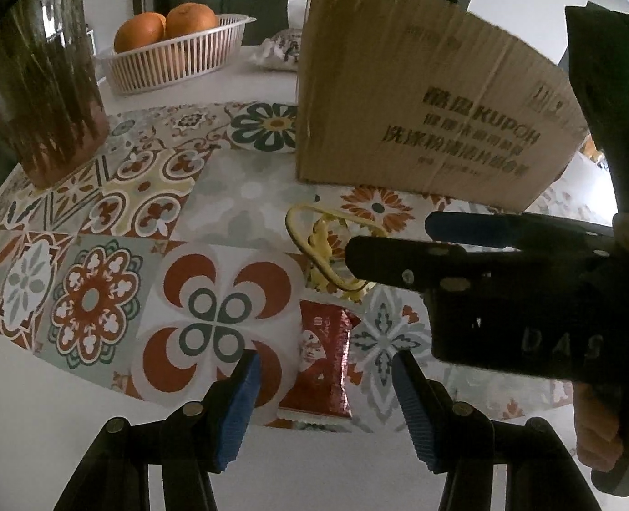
Prompt: How far off is the point at column 435, row 104 from whoever took this picture?
[1] 14.2cm [2] 50.6cm [3] 26.8cm
Response: [1]

Prompt: Report the depth value at the point at column 420, row 183.
[1] 37.1cm [2] 20.4cm
Response: [2]

Prompt: Estimate the distance from the camera to the point at column 419, row 308.
[1] 9.8cm [2] 16.0cm
Response: [2]

Prompt: What's the distance to the point at column 150, row 151 from the camera position?
[1] 21.9cm [2] 66.7cm [3] 46.0cm [4] 31.7cm
Response: [1]

Prompt: distance from the point at column 334, row 489 to the point at column 191, row 262?
[1] 15.0cm [2] 30.9cm
Response: [1]

Prompt: Please determine whether the point at column 334, row 489 is closer to the camera than the point at column 113, row 424.
[1] No [2] Yes
Response: [1]

Prompt: What's the depth of the point at column 191, row 262 in this frame?
[1] 29.9cm [2] 16.1cm
Response: [2]

